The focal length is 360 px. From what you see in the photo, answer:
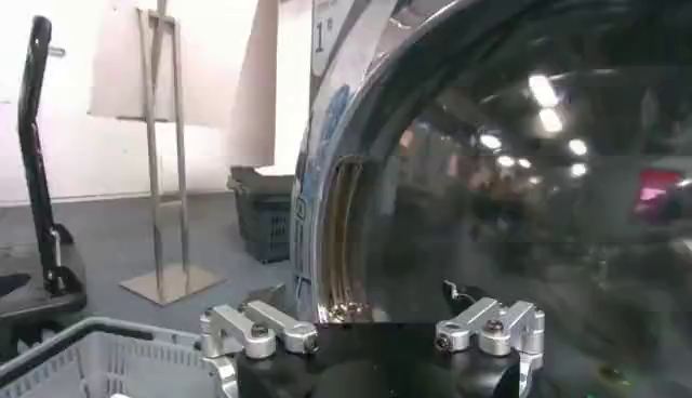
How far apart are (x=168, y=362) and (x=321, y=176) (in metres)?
0.627

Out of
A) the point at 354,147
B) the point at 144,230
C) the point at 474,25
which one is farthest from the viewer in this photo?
the point at 144,230

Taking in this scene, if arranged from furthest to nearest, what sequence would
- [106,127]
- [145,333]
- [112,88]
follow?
1. [106,127]
2. [112,88]
3. [145,333]

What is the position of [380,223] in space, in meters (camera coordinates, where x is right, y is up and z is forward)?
(0.032, -0.019, 0.392)

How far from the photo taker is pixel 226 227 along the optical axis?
2270mm

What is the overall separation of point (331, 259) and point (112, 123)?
337.3 cm

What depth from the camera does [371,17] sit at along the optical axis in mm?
302

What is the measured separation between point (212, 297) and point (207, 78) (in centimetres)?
91.3

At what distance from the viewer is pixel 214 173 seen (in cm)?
332.6

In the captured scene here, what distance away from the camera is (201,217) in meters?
2.501

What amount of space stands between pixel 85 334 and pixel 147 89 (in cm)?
92.7

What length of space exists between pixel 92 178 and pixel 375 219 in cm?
336.5

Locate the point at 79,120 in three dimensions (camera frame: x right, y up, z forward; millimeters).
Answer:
(-2192, 690, 2865)

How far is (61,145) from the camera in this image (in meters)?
2.806

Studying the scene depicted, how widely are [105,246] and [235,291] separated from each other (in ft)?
3.208

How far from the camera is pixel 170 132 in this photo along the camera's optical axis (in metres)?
3.109

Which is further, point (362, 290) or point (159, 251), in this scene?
point (159, 251)

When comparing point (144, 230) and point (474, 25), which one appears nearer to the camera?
point (474, 25)

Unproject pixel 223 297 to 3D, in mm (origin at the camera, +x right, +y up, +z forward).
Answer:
(-485, -350, 1362)

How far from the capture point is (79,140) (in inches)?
113.26

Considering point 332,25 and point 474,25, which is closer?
point 474,25

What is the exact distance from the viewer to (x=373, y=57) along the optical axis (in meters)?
0.303

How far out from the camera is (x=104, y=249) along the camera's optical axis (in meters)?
1.832
